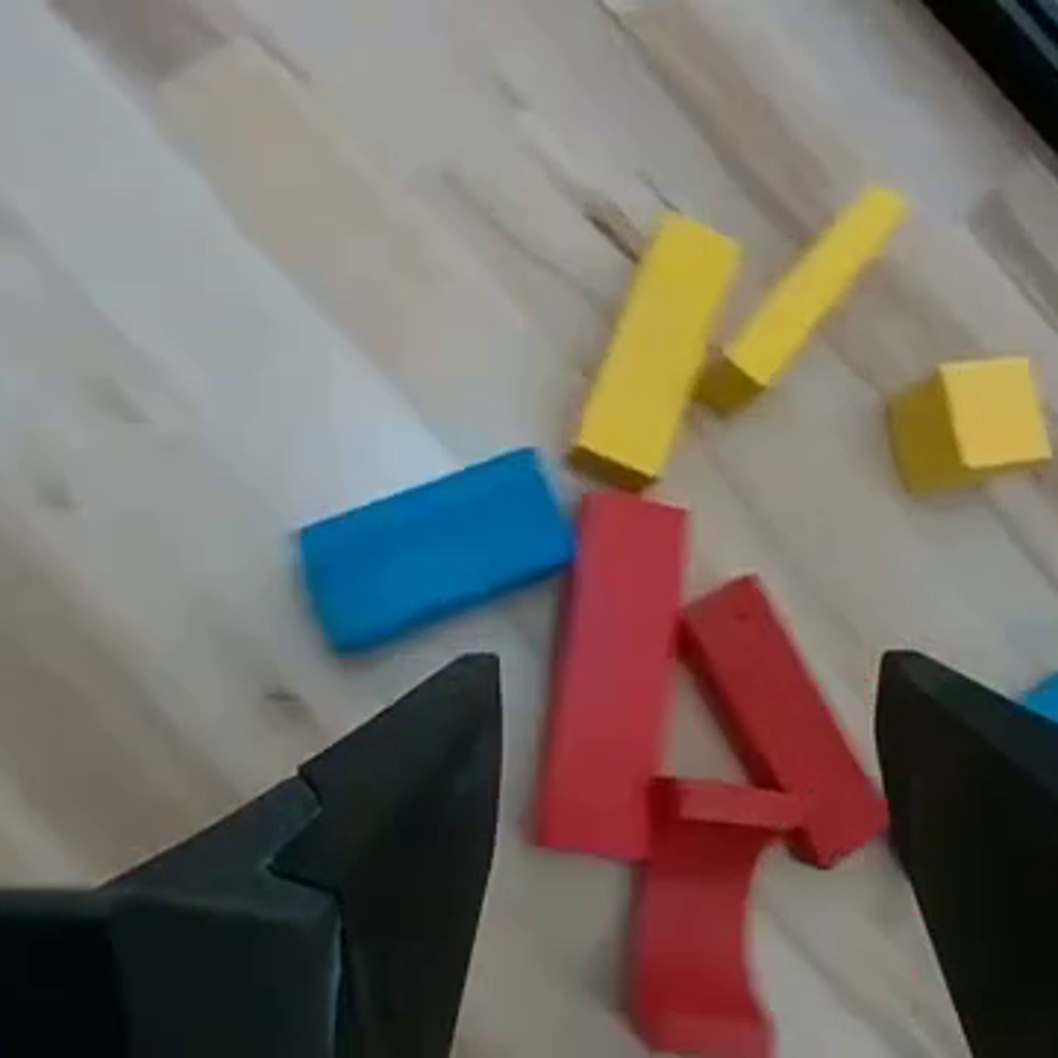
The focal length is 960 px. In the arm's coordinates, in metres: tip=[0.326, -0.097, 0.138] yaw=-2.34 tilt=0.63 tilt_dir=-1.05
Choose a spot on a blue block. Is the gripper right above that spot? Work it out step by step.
Blue block: pixel (430, 548)
Where the gripper would land: (533, 736)
Offset right in the picture ≈ -0.028 m
Offset up in the picture ≈ 0.041 m
Picture right, in the arm's axes = (cos(yaw), sin(yaw)) = (cos(-2.34), sin(-2.34)) = (-0.696, -0.718)
Picture up, in the arm's axes = (-sin(yaw), cos(yaw)) = (0.718, -0.696)
Move = offset right × picture right + offset up × picture up = -0.028 × (-0.696, -0.718) + 0.041 × (0.718, -0.696) = (0.049, -0.008) m
Goal = tip + move = (0.326, -0.097) + (0.049, -0.008) = (0.375, -0.105) m
Distance to move = √(0.049² + (-0.008)²) = 0.050 m
Lined up (within 0.02 m)? 0.050 ≥ 0.02, so no
